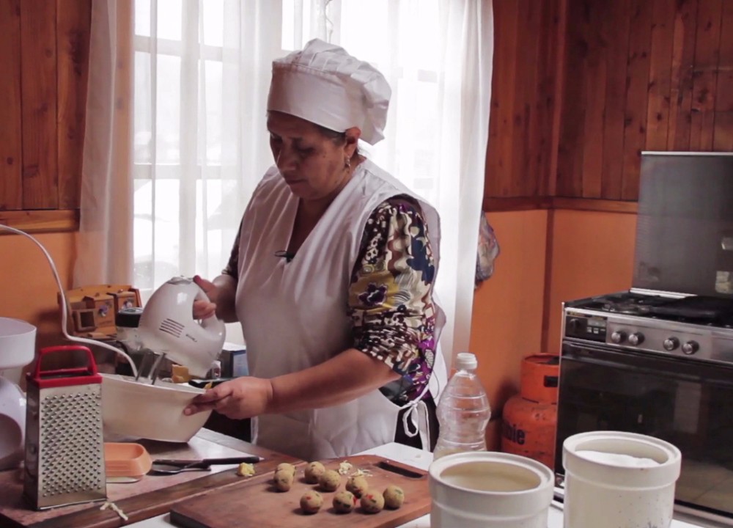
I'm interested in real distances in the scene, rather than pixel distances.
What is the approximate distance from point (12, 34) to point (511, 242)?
253 centimetres

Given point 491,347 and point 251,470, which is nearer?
point 251,470

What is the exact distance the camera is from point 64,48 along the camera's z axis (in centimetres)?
233

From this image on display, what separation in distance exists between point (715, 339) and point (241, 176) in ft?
5.46

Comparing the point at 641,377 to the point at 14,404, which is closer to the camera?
the point at 14,404

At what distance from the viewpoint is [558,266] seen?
4.32m

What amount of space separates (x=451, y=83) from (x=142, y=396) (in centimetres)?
232

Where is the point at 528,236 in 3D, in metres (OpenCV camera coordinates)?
(0.78, -0.13, 4.22)

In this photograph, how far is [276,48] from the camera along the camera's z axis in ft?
8.93

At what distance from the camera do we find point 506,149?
4039 millimetres

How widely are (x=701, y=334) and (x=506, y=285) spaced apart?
1269 millimetres

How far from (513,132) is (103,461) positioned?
306 cm

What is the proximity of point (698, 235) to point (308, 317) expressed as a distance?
8.51 ft

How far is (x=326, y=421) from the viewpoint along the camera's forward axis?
1.75m

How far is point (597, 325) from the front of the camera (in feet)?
10.6

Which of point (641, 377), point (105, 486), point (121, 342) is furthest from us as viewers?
point (641, 377)

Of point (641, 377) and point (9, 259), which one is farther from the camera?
point (641, 377)

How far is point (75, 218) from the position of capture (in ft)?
7.86

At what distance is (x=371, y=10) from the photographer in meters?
3.11

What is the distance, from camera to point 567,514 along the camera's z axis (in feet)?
3.42

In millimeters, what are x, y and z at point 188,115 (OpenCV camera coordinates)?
(-517, -430, 2520)

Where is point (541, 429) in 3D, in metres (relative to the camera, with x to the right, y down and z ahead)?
(0.74, 0.70, 3.69)

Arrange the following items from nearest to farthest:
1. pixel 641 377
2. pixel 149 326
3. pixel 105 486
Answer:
1. pixel 105 486
2. pixel 149 326
3. pixel 641 377
